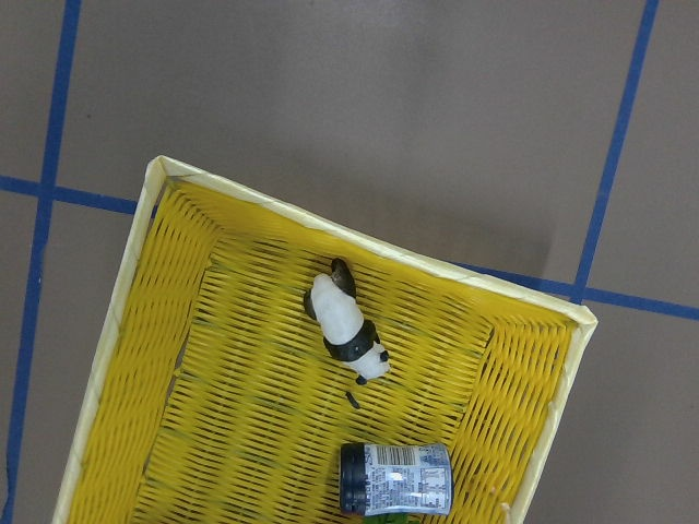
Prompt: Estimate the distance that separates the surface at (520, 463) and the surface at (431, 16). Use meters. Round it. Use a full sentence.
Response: A straight line from the surface at (520, 463) to the surface at (431, 16) would be 0.31 m long.

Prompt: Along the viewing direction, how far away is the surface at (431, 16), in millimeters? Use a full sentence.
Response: Relative to the camera, the surface at (431, 16) sits at a depth of 353 mm.

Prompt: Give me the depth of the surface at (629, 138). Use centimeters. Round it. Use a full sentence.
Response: The surface at (629, 138) has a depth from the camera of 38 cm.

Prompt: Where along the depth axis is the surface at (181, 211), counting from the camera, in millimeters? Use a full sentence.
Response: The distance from the camera to the surface at (181, 211) is 309 mm.

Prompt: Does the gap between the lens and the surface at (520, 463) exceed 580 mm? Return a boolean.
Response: false

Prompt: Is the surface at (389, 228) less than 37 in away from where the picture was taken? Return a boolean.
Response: true

